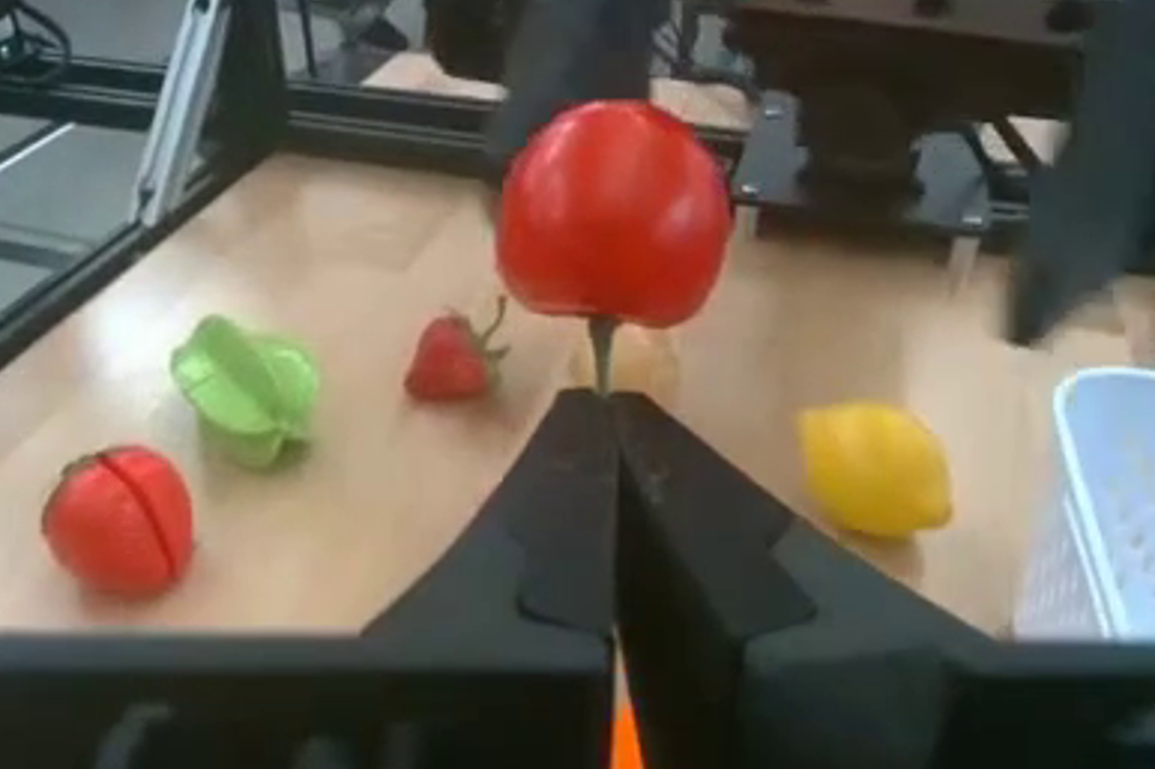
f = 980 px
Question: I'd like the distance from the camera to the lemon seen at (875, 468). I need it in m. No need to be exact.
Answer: 0.32

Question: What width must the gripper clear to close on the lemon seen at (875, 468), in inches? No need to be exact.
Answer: 2

